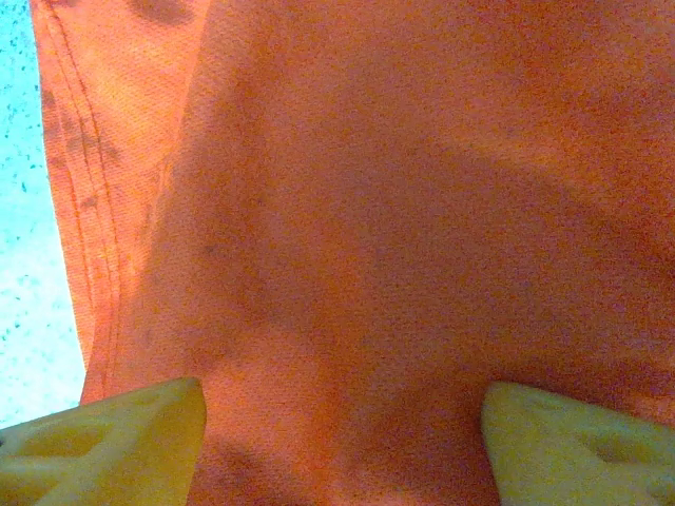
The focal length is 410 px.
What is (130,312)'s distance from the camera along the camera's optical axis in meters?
0.131

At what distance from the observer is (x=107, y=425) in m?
0.071

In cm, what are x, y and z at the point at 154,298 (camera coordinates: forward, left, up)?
(12.0, 5.4, -1.4)

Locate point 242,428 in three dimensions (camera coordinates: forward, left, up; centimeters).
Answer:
(10.9, 2.5, -4.7)

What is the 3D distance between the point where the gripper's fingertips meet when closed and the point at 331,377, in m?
0.010

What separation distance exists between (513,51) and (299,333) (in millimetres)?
81

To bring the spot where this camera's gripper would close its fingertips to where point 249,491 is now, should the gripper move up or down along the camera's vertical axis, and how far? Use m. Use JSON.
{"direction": "down", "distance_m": 0.031}

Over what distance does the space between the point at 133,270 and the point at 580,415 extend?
0.127 m

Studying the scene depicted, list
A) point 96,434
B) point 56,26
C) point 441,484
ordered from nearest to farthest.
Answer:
point 96,434 → point 441,484 → point 56,26

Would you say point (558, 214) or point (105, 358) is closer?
point (558, 214)

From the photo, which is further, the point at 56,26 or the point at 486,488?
the point at 56,26

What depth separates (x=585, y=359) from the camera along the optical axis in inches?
3.17

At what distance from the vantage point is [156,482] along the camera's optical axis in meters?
0.072

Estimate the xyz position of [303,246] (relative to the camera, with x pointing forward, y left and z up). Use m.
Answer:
(0.105, 0.009, 0.002)

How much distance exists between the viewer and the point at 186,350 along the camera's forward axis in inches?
4.50

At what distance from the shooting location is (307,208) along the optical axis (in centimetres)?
10.4

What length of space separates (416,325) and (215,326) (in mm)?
54

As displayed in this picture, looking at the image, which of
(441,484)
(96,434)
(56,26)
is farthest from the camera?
(56,26)

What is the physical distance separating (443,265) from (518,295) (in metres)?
0.017

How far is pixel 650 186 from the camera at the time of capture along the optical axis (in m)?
0.076

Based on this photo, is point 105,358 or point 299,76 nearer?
point 299,76

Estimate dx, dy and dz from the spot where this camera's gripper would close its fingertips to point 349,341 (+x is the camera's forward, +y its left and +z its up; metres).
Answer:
(0.007, -0.002, 0.013)

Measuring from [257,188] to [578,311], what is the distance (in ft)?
0.261

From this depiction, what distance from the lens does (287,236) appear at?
0.107 meters

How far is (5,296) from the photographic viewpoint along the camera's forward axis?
0.573 feet

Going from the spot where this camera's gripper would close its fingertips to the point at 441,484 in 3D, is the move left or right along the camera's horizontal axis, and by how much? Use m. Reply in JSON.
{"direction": "right", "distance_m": 0.022}

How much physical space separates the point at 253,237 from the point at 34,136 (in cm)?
11.6
